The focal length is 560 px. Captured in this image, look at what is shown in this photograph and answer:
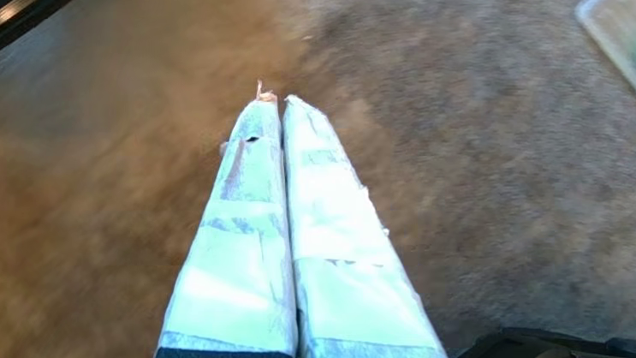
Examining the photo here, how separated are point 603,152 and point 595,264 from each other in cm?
12.7

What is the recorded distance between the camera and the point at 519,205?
0.664 metres

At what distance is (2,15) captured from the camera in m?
0.158

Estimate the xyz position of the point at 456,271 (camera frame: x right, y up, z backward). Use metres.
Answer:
(0.148, -0.100, -0.648)

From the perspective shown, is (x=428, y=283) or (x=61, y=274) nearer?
(x=61, y=274)

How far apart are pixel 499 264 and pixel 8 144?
55.8 cm

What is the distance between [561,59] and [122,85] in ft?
1.648

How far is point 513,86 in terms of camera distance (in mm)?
668

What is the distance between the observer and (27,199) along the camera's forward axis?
56.0 cm

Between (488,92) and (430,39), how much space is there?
0.293 feet

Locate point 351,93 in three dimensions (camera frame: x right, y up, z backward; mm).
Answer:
(35, 96, -632)

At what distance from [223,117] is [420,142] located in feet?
0.730

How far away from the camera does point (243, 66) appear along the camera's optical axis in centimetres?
61.0

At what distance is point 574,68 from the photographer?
0.683 meters

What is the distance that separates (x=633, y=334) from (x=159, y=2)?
643mm

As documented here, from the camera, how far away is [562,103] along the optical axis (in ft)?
2.225

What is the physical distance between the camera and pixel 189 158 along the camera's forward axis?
0.595 metres

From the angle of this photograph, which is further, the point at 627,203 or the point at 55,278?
the point at 627,203

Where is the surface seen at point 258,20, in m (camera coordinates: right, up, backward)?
(-0.069, 0.180, -0.614)

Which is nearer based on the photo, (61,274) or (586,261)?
(61,274)

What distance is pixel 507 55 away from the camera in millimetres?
668
